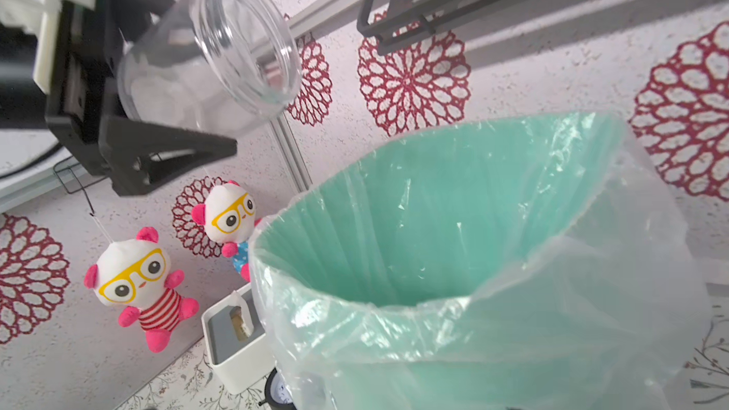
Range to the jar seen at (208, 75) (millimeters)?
199 millimeters

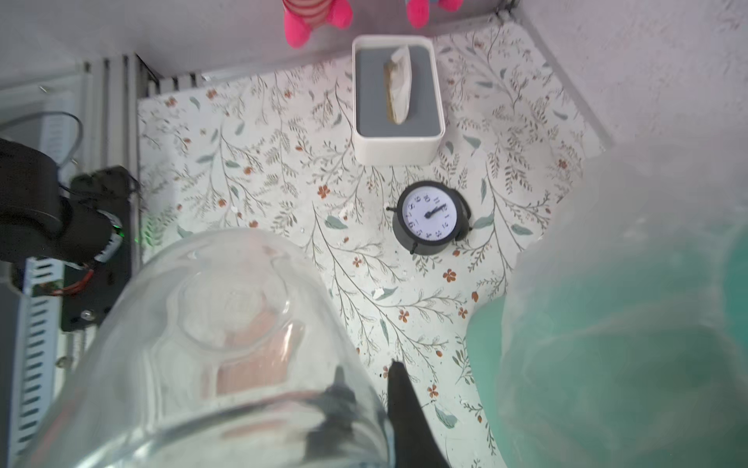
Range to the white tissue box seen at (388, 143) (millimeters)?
349 millimeters

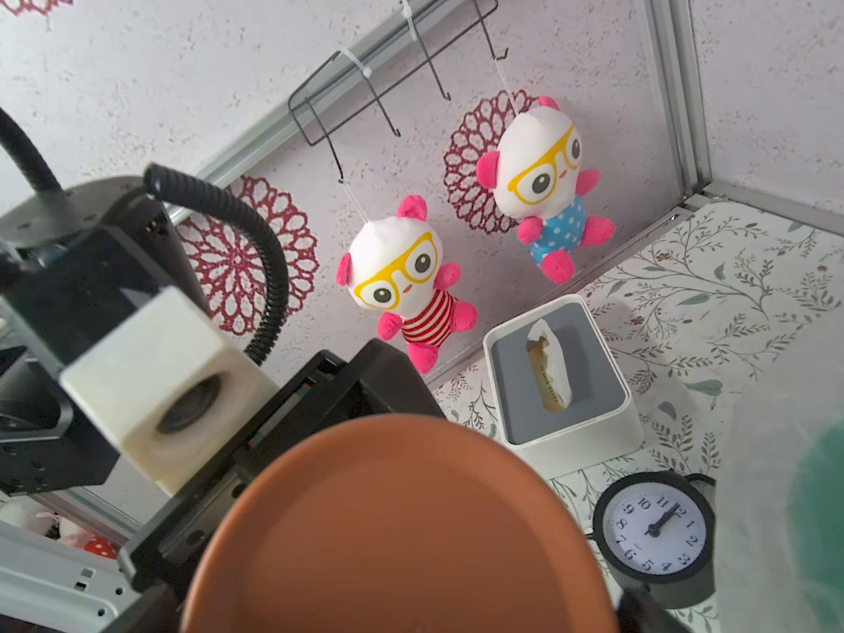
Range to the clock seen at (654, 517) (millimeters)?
363 millimeters

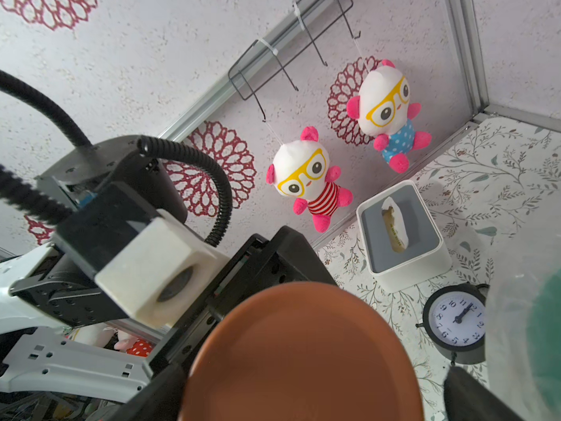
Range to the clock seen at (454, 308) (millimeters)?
365 millimeters

